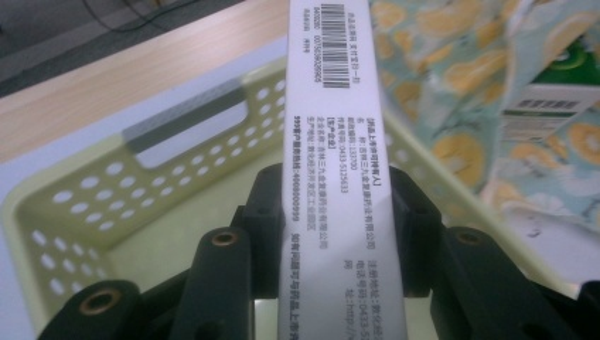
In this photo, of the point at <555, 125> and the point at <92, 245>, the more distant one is the point at <555, 125>.
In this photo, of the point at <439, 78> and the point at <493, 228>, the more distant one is the point at <439, 78>.
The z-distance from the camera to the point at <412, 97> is 0.274 meters.
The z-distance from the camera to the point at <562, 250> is 0.244 meters.
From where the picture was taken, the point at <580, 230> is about 0.253 meters away.
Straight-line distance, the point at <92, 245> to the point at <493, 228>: 0.256 meters.
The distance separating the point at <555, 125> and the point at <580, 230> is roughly 0.091 meters.
